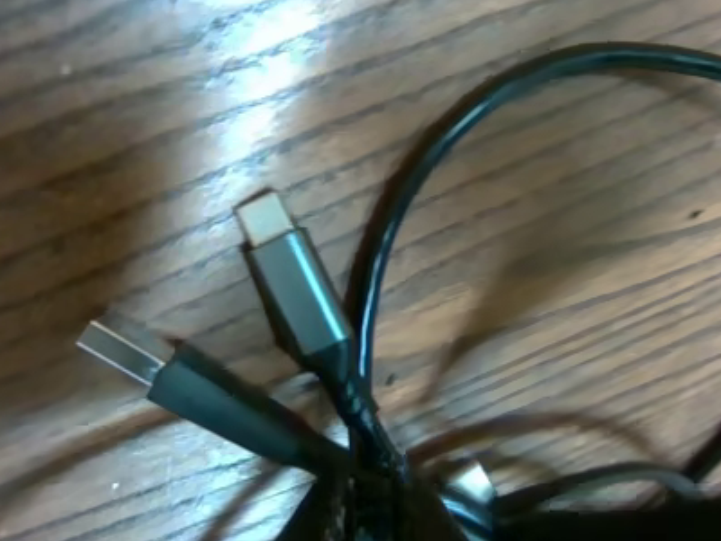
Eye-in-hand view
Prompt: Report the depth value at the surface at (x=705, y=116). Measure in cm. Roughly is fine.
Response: about 14 centimetres

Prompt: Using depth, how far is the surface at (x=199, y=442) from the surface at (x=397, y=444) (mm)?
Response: about 43 millimetres

